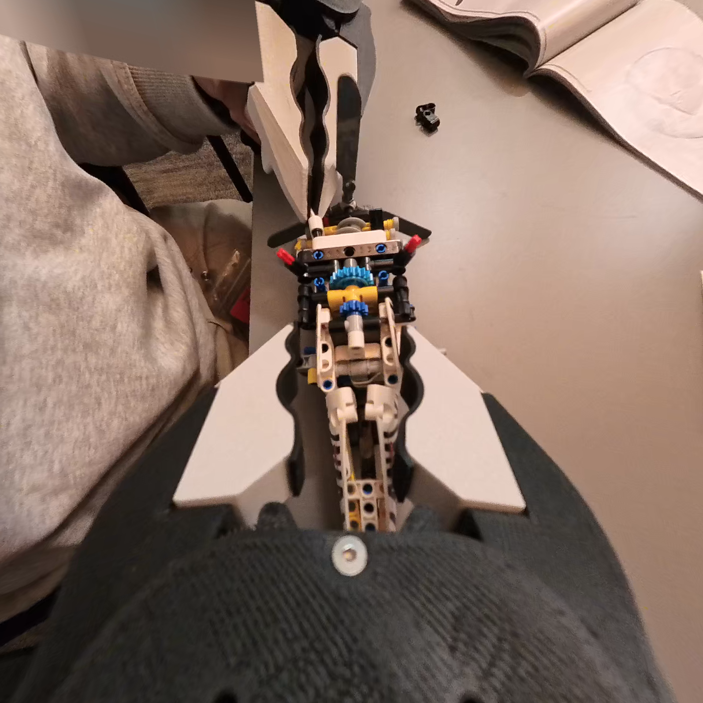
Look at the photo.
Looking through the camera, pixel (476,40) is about 27.4 centimeters away.
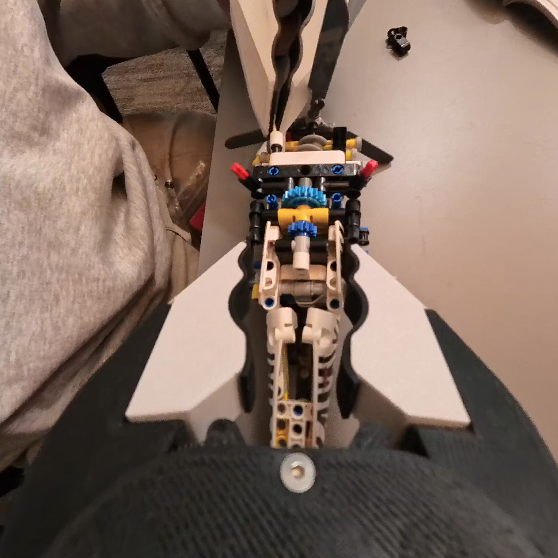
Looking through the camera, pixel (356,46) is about 24.1 centimeters away.
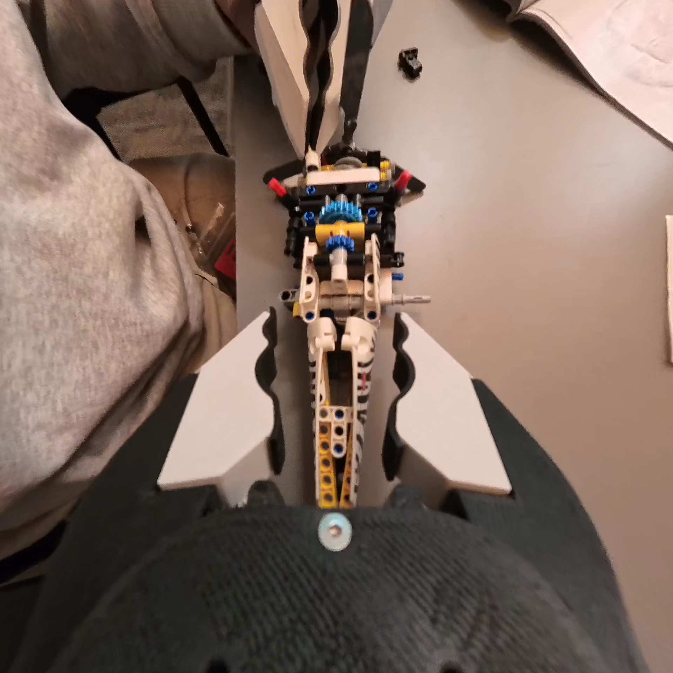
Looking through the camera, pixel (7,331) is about 15.8 centimeters away.
